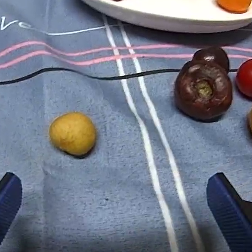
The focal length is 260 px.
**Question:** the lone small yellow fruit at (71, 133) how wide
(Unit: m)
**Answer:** 0.029 metres

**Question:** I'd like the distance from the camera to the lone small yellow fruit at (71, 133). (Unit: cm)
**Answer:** 14.9 centimetres

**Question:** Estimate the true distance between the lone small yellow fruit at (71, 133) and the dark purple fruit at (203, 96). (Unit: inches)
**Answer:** 3.5 inches

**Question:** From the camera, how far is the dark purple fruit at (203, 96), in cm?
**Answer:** 17.0 centimetres

